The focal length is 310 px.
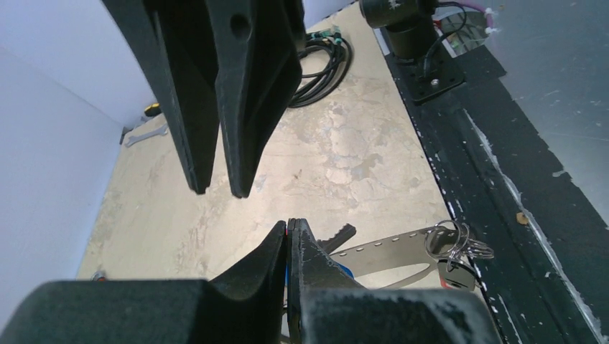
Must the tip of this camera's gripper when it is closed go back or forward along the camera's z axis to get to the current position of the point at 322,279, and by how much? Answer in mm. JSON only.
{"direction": "back", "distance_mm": 64}

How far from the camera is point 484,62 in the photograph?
0.398 meters

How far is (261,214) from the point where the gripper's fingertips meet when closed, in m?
0.324

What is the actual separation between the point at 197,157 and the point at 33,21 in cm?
79.0

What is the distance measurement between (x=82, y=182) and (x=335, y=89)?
65.4cm

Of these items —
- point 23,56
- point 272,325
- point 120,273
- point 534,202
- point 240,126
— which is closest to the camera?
point 272,325

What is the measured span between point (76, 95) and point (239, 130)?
0.904 metres

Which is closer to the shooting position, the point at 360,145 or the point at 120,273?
the point at 360,145

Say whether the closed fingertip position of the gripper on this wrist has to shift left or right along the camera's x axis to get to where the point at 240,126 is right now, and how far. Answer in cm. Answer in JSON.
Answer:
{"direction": "left", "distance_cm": 2.3}

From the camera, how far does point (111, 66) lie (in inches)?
29.47

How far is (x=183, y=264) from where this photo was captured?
19.30 inches

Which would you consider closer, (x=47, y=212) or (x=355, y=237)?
(x=355, y=237)

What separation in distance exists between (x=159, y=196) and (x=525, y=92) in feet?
2.059

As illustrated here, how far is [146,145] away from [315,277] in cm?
79.6

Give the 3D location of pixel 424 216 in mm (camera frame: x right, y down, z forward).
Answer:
(129, 47, 346)

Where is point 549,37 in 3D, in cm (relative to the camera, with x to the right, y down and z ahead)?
(29.1, -16.7, 37.0)

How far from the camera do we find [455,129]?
1.230 ft

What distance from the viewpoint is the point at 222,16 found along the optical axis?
113 mm

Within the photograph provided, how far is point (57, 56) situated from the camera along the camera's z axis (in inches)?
28.17

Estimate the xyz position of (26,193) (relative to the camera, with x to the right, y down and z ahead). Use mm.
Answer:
(-583, 39, 628)

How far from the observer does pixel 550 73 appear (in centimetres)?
34.8

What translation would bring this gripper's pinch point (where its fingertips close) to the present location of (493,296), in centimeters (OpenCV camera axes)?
(17.5, 8.7, 13.0)

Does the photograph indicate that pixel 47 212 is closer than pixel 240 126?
No

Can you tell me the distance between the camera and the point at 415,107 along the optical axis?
0.423 m

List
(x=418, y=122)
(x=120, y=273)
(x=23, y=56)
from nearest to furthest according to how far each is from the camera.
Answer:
(x=418, y=122)
(x=120, y=273)
(x=23, y=56)

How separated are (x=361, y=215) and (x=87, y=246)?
2.045 ft

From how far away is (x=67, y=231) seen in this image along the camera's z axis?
671 mm
